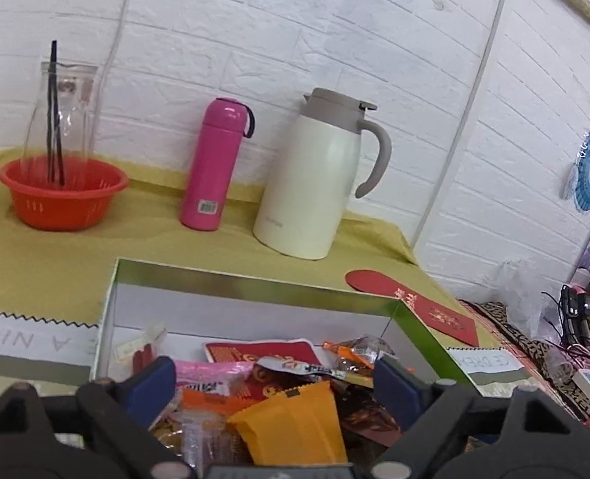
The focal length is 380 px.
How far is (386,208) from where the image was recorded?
29.79 inches

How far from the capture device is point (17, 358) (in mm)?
218

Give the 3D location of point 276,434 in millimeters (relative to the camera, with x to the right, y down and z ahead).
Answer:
(-10, 108, 189)

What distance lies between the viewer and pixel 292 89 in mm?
597

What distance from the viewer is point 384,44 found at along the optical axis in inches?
23.89

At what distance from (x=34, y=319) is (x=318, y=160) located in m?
0.42

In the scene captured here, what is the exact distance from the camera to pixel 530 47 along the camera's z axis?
0.69 m

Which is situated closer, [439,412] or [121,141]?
[439,412]

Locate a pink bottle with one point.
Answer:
[216,163]

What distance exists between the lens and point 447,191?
781 millimetres

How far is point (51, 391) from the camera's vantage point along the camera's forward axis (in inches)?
8.20

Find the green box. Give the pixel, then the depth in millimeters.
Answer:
(428, 335), 332 millimeters

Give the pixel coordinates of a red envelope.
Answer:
[418,309]

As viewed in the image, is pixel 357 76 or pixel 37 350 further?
pixel 357 76

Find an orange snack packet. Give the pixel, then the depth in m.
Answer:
(294, 428), 0.195 m

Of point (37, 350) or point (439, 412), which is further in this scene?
point (37, 350)

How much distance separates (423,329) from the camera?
1.114 ft

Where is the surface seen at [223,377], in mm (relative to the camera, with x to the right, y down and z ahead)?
(-50, 97, 249)

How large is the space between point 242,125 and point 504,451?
53.5cm

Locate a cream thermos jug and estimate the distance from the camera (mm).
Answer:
(317, 176), 551 mm

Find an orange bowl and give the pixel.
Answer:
[62, 193]

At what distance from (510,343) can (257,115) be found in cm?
71.9

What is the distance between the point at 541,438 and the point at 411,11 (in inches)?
28.80
